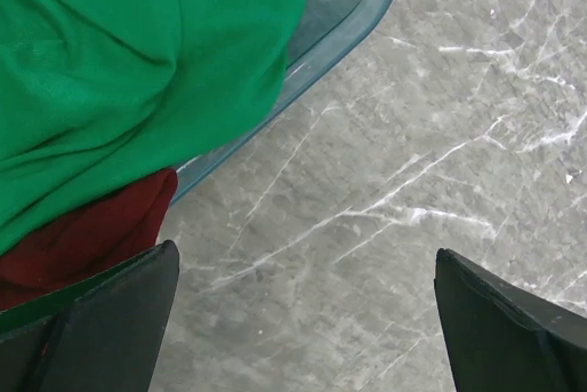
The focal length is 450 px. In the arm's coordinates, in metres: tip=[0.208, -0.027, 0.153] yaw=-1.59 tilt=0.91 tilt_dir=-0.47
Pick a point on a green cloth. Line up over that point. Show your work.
Green cloth: pixel (122, 49)
Going straight down, the gripper lands at: (201, 213)
Error right in the image ~ -0.049 m
Error up in the image ~ 0.074 m
Image right, in the arm's axes = (cos(yaw), sin(yaw)) = (cos(-1.59), sin(-1.59)) = (-0.019, -1.000)
Image up, in the arm's axes = (-sin(yaw), cos(yaw)) = (1.000, -0.019)
Move = error right * image right + error up * image up = -0.049 * (-0.019, -1.000) + 0.074 * (1.000, -0.019) = (0.075, 0.048) m
Target = tip + move = (0.208, -0.027) + (0.075, 0.048) = (0.283, 0.021) m
Length of the move = sqrt(0.075**2 + 0.048**2) = 0.089 m
Lined up before the move (within 0.02 m)? 0.089 >= 0.02, so no
